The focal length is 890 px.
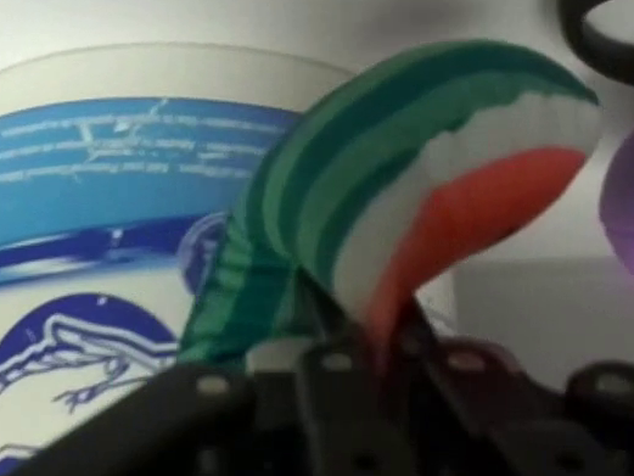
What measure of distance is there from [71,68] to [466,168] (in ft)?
0.405

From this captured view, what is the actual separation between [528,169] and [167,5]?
9.8cm

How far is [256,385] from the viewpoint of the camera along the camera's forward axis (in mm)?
130

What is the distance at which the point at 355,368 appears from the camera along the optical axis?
12.7 centimetres

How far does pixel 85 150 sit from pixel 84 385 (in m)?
0.060

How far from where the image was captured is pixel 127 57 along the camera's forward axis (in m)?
0.226

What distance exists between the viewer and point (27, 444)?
7.59 inches

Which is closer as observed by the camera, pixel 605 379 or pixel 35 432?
pixel 605 379

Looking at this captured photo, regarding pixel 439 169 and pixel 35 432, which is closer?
pixel 439 169

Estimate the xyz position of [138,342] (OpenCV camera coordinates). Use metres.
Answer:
(-0.040, 0.024, 0.199)

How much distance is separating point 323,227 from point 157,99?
0.291ft

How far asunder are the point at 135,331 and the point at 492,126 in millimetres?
93

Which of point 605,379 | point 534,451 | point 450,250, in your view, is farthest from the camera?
point 450,250

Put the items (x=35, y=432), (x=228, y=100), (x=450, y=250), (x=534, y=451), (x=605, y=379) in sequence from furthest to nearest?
1. (x=228, y=100)
2. (x=35, y=432)
3. (x=450, y=250)
4. (x=605, y=379)
5. (x=534, y=451)

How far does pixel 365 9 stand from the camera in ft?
0.691

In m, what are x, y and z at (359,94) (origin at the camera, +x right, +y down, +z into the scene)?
(0.007, -0.025, 0.160)

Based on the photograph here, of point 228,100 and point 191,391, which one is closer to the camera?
point 191,391

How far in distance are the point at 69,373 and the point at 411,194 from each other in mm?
94

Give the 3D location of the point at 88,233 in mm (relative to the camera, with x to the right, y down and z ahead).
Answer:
(-55, -1, 209)

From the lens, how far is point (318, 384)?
12.1 centimetres

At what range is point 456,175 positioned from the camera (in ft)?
0.487

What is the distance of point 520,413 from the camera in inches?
4.63

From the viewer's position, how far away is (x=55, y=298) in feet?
0.670
